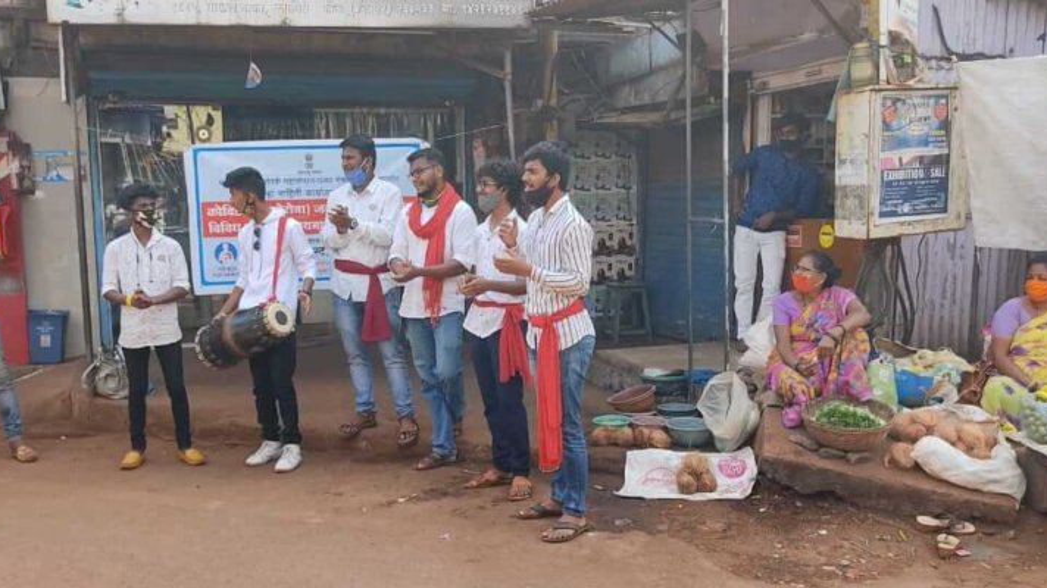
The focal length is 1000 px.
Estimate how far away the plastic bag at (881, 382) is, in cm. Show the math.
Opposite edges: (887, 355), (892, 408)
Real size ≈ 30.7 cm
Size in pixels = √((892 − 887)² + (408 − 355)²) = 53 px
Distance = focal length × real size / size in pixels = 1000 × 30.7 / 53 = 579.2 cm
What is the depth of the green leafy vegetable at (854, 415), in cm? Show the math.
Opposite edges: (813, 416), (885, 421)
Real size ≈ 37.4 cm
Size in pixels = √((885 − 813)² + (421 − 416)²) = 72 px
Distance = focal length × real size / size in pixels = 1000 × 37.4 / 72 = 519.4 cm
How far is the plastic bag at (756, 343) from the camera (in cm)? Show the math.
Opposite edges: (765, 316), (754, 370)
Real size ≈ 34.8 cm
Size in pixels = √((765 − 754)² + (370 − 316)²) = 55 px
Distance = focal length × real size / size in pixels = 1000 × 34.8 / 55 = 632.7 cm
